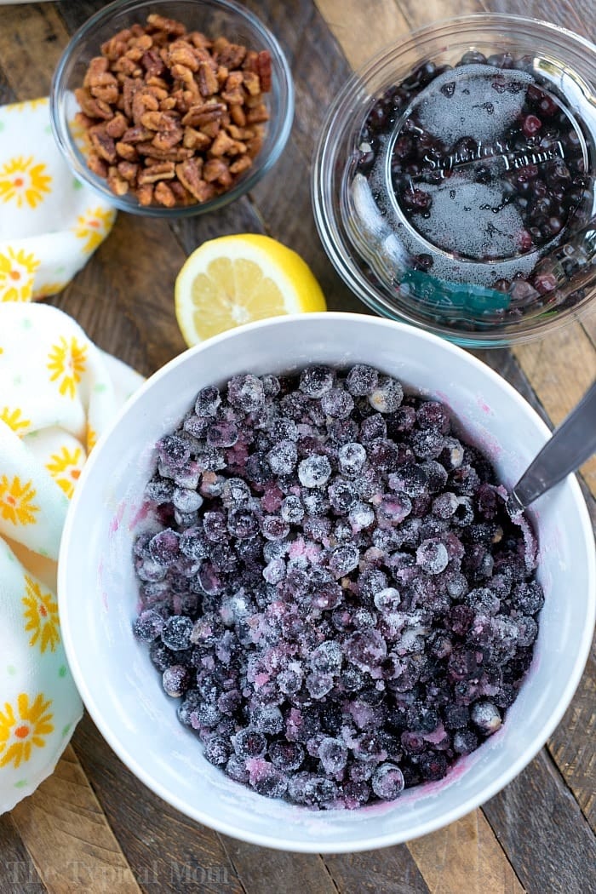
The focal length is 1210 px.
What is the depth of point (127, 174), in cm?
57.1
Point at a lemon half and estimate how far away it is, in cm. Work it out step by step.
Position in the image: (242, 285)
Endpoints: (174, 298), (312, 272)
Span in pixels = √((312 - 174)² + (298 - 272)²) = 140 px
Real span ≈ 6.5 cm
Distance from the camera = focal length × real span / span in pixels = 1210 × 6.5 / 140 = 56.2 cm
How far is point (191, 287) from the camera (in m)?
0.568
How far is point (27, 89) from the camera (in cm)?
60.7
